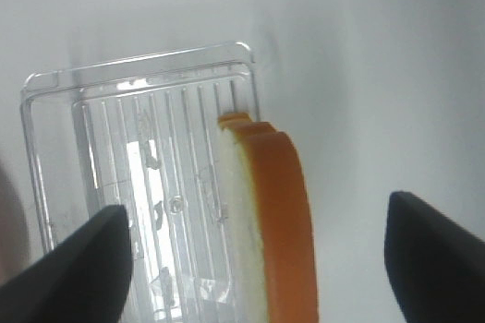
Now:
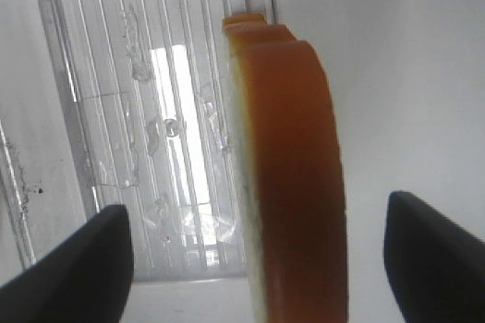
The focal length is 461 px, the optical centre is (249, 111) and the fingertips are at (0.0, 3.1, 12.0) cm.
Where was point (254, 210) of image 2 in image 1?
[256, 238]
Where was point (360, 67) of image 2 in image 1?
[323, 150]
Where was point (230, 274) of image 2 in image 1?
out of view
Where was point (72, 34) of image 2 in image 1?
[97, 134]
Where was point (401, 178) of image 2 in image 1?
[357, 238]
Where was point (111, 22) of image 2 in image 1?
[129, 124]
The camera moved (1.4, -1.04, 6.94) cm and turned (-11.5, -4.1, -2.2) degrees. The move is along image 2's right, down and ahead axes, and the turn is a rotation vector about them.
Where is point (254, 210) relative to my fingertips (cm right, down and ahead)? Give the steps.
In image 1: (256, 238)
Lens distortion: small
Without the rotation = (256, 238) rotated by (11.5, 4.1, 2.2) degrees = (285, 143)
Shift in y = 143 - 210 = -67 px
Pixels from centre = 143 - 111 = 32 px
Depth = (focal length · move down - pixels from centre · move ahead) / shift = (461 · (-1.04) - 32 · 6.94) / (-67) = (-479.44 - 222.08) / (-67) = -701.52 / (-67) = 10.5 cm
Right of the camera = (x - centre x) · depth / focal length = (254 - 249) · 10.5 / 461 = 0.1 cm
Down from the camera = (y - centre y) · depth / focal length = (210 - 111) · 10.5 / 461 = 2.3 cm
Offset = (right, down, depth) - fingertips = (0.1, 2.3, 10.5) - (0.0, 3.1, 12.0) = (0.1, -0.8, -1.5) cm
Is that point where the fingertips would close? maybe
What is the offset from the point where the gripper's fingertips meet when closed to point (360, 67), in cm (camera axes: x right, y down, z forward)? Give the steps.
In image 1: (323, 150)
Lens distortion: small
Without the rotation = (323, 150) rotated by (11.5, 4.1, 2.2) degrees = (358, 61)
Shift in y = 61 - 67 = -6 px, too small to triangulate
Depth by eye ≈ 23.0 cm
Right of the camera = (x - centre x) · depth / focal length = (360 - 249) · 23.0 / 461 = 5.5 cm
Down from the camera = (y - centre y) · depth / focal length = (67 - 111) · 23.0 / 461 = -2.2 cm
Offset = (right, down, depth) - fingertips = (5.5, -2.2, 23.0) - (0.0, 3.1, 12.0) = (5.5, -5.3, 11.0) cm
Is that point where the fingertips would close? no
